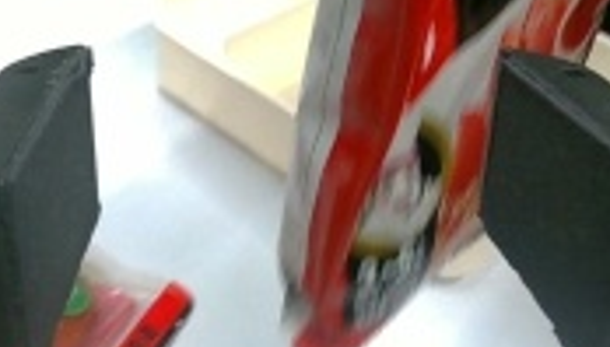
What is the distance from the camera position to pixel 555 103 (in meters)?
0.10

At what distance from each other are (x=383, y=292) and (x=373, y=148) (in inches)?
2.32

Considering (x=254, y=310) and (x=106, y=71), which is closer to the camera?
(x=254, y=310)

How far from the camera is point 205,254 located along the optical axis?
36.2 cm

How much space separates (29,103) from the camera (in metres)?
0.09

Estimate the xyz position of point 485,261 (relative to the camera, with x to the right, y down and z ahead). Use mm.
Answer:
(91, 44, 399)

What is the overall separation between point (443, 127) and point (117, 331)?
0.17 meters

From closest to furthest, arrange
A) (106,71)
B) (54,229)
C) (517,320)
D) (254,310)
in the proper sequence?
(54,229) < (254,310) < (517,320) < (106,71)

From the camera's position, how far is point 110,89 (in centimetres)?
44.2

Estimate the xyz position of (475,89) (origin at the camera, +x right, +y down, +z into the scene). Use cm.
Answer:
(4.9, -2.5, 22.5)

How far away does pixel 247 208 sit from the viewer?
391 millimetres

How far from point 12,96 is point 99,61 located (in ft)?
1.25

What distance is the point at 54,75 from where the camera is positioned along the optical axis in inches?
3.90

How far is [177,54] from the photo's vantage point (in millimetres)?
412

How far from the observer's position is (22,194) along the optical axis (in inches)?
3.11

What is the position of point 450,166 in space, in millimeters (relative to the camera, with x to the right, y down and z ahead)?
(43, -2, 235)

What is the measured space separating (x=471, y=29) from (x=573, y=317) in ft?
0.43

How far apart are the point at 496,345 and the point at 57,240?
30.1cm

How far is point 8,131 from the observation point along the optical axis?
8.5 centimetres

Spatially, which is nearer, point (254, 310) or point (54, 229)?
point (54, 229)

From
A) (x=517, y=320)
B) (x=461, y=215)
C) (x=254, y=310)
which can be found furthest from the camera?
(x=517, y=320)

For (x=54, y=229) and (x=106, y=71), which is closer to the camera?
(x=54, y=229)

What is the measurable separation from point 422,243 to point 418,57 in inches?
2.83
